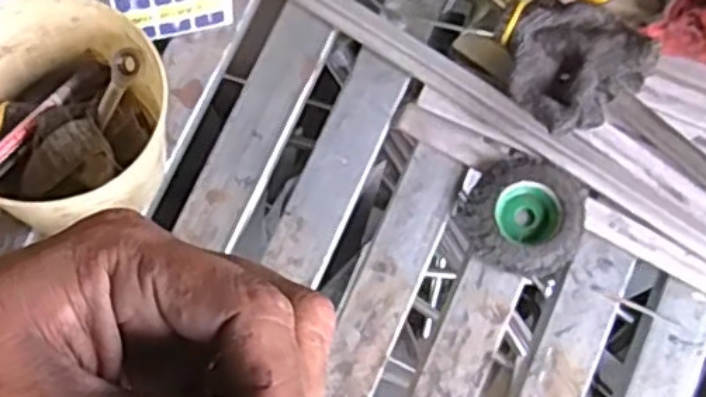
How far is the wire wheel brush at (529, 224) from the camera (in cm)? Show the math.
Edges: (453, 215), (586, 215)
Physical size across the view ≈ 10.7 cm
Size in the image = 586 - 453 = 133 px
Focal length ≈ 830 px
Depth = focal length × physical size / size in the image = 830 × 10.7 / 133 = 66.8 cm
